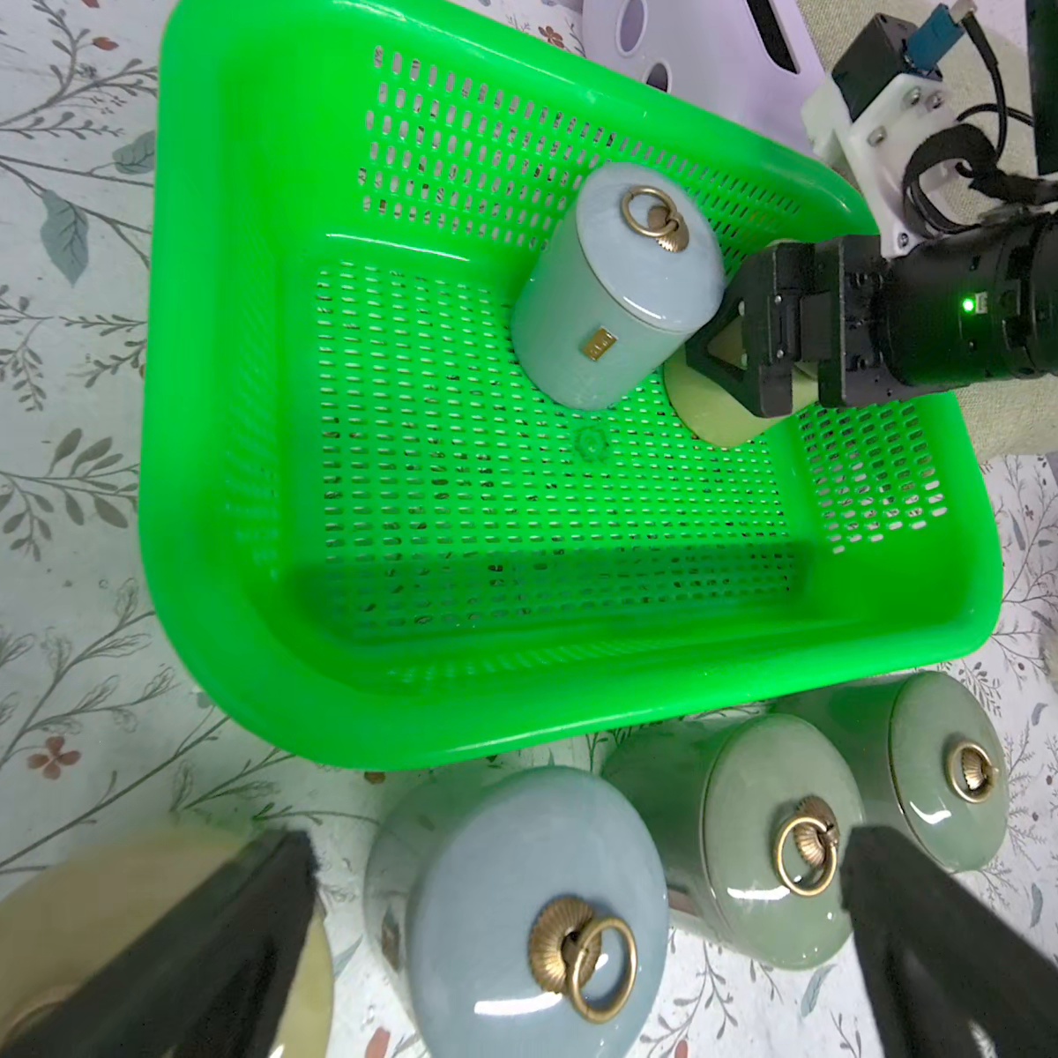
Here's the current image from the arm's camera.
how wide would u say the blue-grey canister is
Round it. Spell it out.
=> three inches
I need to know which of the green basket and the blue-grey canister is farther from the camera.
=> the blue-grey canister
